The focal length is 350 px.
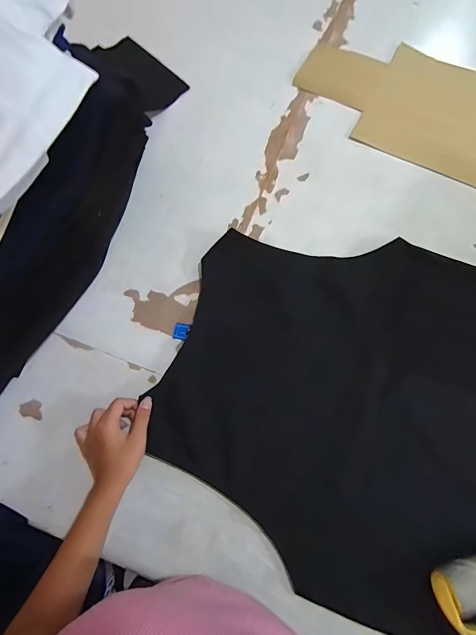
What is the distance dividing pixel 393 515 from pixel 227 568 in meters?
0.238

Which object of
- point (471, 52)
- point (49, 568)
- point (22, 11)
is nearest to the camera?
point (49, 568)

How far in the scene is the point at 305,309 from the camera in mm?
589

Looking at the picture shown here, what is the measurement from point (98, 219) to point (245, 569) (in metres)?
0.505

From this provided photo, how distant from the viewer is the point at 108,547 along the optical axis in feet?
1.370

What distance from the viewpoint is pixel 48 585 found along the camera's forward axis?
1.193ft

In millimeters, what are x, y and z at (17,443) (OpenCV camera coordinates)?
(-289, 164, 468)

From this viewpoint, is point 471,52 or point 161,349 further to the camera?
point 471,52

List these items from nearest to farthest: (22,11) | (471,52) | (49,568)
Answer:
(49,568)
(22,11)
(471,52)

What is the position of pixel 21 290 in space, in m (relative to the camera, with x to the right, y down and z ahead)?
(-0.289, -0.036, 0.474)

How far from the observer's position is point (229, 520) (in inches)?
17.32

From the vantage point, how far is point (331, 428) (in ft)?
1.878

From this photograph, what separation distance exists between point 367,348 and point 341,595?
1.131 ft

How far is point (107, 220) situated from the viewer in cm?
53.7

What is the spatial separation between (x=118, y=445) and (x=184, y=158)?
0.465 m

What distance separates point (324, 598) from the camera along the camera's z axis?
1.598ft

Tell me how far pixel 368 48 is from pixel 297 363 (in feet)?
2.170

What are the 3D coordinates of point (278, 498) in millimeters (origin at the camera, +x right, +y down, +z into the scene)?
(65, 287, 563)

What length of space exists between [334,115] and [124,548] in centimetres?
75.1

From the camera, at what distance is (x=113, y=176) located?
527 millimetres

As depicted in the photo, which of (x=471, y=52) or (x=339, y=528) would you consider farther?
(x=471, y=52)

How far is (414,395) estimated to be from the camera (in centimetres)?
52.5

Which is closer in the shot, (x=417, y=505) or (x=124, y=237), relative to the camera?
(x=417, y=505)
